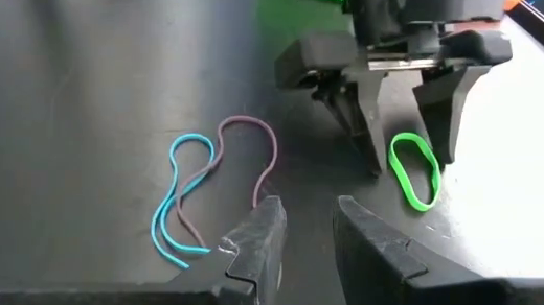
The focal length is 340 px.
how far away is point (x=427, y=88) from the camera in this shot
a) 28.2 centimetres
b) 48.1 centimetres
a
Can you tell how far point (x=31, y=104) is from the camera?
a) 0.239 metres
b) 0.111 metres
a
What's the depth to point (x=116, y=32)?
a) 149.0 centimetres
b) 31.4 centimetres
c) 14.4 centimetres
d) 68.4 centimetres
b
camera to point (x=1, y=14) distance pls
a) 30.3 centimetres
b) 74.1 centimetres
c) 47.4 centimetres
a
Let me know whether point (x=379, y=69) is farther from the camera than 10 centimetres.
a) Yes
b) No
a
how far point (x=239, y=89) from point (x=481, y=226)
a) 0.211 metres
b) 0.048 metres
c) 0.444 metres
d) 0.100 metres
a
